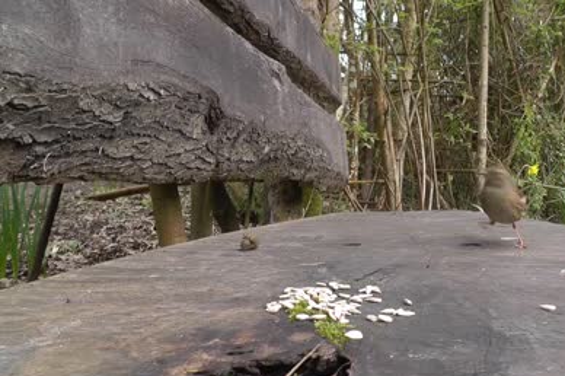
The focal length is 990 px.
Give me the range from the camera to the small brown bird near column 503, row 200. Give it in m. Answer in a sentence.
Answer:
The camera is 1.53 meters from the small brown bird near column 503, row 200.
Give me the range from the camera to the point at column 91, row 95. Give it in m. Answer in a sentence.
Answer:
The camera is 1.21 meters from the point at column 91, row 95.
Give me the range from the camera to the point at column 92, row 139. Give it in m. Answer in a sentence.
Answer:
The camera is 1.23 meters from the point at column 92, row 139.
